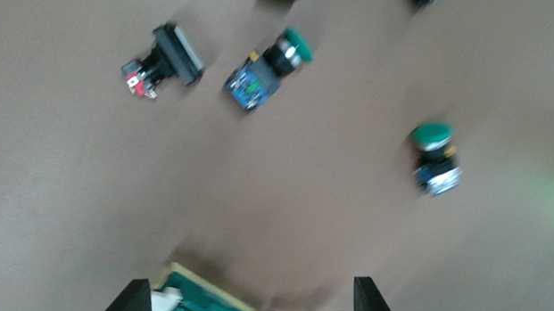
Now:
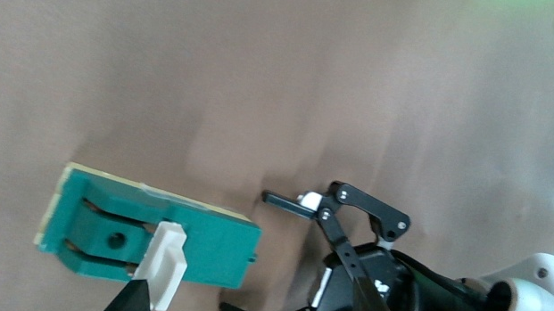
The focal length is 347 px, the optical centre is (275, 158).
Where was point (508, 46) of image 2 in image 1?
[503, 248]
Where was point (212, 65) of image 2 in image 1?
[263, 229]
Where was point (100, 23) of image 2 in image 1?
[212, 202]
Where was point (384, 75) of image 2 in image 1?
[379, 250]
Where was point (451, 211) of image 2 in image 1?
out of view
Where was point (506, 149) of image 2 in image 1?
out of view
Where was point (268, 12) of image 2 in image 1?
[307, 206]
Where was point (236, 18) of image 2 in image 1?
[286, 207]
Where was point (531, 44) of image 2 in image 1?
[528, 249]
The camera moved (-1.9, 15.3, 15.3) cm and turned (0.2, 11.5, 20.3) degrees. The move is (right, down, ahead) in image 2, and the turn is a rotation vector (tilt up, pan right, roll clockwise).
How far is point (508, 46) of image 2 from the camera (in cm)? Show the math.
Match in image 1: (503, 248)
Lens distortion: small
Corrected for the turn = (503, 248) rotated by (-0.2, -11.5, -20.3) degrees = (430, 175)
Parallax in y = 175 - 46 = 129 px
Pixels from centre = 175 - 158 = 17 px
Depth = (focal length * move down - pixels from centre * move ahead) / parallax = (347 * 15.3 - 17 * 15.3) / 129 = (5309.1 - 260.1) / 129 = 5049 / 129 = 39.1 cm
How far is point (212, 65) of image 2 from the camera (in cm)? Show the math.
Match in image 1: (263, 229)
Lens distortion: small
Corrected for the turn = (263, 229) rotated by (-0.2, -11.5, -20.3) degrees = (220, 244)
Parallax in y = 244 - 65 = 179 px
Pixels from centre = 244 - 158 = 86 px
Depth = (focal length * move down - pixels from centre * move ahead) / parallax = (347 * 15.3 - 86 * 15.3) / 179 = (5309.1 - 1315.8) / 179 = 3993.3 / 179 = 22.3 cm
